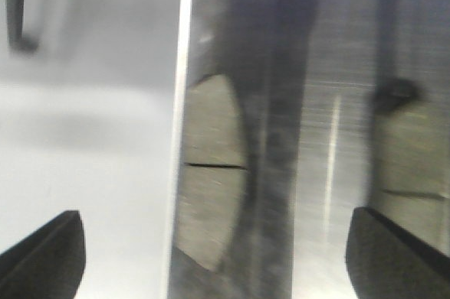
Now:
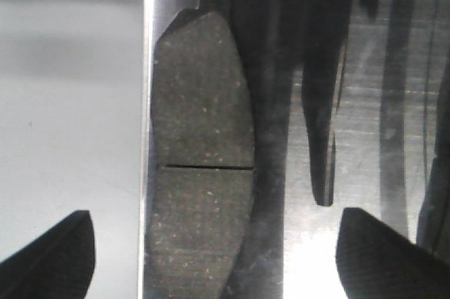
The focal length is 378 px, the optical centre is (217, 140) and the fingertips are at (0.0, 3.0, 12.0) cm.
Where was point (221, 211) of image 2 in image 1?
[224, 195]
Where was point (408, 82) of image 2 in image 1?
[340, 118]
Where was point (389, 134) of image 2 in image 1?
[329, 151]
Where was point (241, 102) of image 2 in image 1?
[237, 125]
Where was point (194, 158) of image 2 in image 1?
[207, 159]
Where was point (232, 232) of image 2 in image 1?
[232, 209]
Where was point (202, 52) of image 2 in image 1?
[213, 96]
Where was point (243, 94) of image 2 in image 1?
[239, 120]
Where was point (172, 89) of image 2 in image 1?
[194, 116]
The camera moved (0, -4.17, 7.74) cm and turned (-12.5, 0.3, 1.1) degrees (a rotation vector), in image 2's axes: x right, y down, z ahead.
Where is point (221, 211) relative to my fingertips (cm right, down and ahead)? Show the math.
In image 1: (224, 195)
Lens distortion: small
Corrected for the turn = (224, 195) rotated by (12.5, -0.3, -1.1) degrees = (222, 112)
Parallax in y = 112 − 211 = -99 px
Pixels from centre = 112 − 140 = -28 px
Depth = (focal length × move down − pixels from centre × move ahead) ÷ parallax = (378 × (-4.17) − (-28) × 7.74) ÷ (-99) = (-1576.26 − (-216.72)) ÷ (-99) = -1359.54 ÷ (-99) = 13.7 cm
Right of the camera = (x − centre x) × depth ÷ focal length = (221 − 217) × 13.7 ÷ 378 = 0.1 cm
Down from the camera = (y − centre y) × depth ÷ focal length = (211 − 140) × 13.7 ÷ 378 = 2.6 cm
Offset = (right, down, depth) − fingertips = (0.1, 2.6, 13.7) − (0.0, 3.0, 12.0) = (0.1, -0.4, 1.7) cm
If I closed now, would that point be between the fingertips? no
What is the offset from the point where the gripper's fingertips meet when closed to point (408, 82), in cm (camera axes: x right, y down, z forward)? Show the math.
In image 1: (340, 118)
Lens distortion: small
Corrected for the turn = (340, 118) rotated by (12.5, -0.3, -1.1) degrees = (341, 30)
Parallax in x = 341 − 408 = -67 px
Pixels from centre = 341 − 217 = 124 px
Depth = (focal length × move right − pixels from centre × move ahead) ÷ parallax = (378 × 0 − 124 × 7.74) ÷ (-67) = (0 − 959.76) ÷ (-67) = -959.76 ÷ (-67) = 14.3 cm
Right of the camera = (x − centre x) × depth ÷ focal length = (408 − 217) × 14.3 ÷ 378 = 7.2 cm
Down from the camera = (y − centre y) × depth ÷ focal length = (82 − 140) × 14.3 ÷ 378 = -2.2 cm
Offset = (right, down, depth) − fingertips = (7.2, -2.2, 14.3) − (0.0, 3.0, 12.0) = (7.2, -5.2, 2.3) cm
If I closed now, would that point be between the fingertips? no
